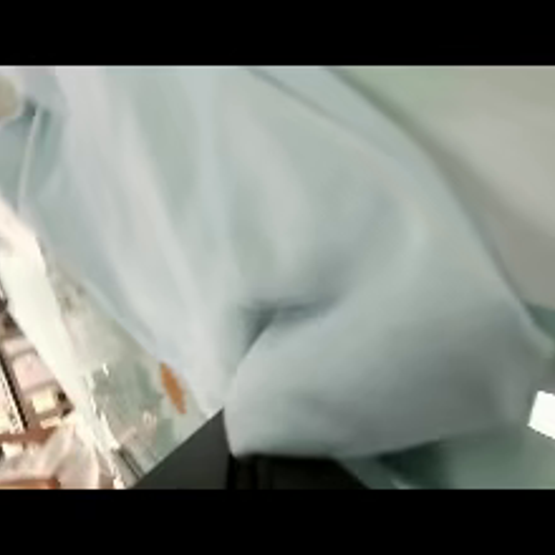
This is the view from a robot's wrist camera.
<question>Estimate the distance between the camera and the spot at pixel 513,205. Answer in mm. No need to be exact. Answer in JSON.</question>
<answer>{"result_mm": 123}</answer>
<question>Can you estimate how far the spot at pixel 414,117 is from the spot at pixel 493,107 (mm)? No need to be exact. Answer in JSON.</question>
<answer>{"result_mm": 21}</answer>
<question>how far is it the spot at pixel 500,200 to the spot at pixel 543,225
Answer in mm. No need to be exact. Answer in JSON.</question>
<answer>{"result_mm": 11}</answer>
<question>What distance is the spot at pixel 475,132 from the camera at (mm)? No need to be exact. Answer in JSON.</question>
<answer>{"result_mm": 125}</answer>
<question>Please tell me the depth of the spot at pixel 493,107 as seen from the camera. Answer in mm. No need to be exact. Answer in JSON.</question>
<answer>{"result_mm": 120}</answer>
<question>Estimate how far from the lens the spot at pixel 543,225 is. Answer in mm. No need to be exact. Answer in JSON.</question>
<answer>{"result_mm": 119}</answer>
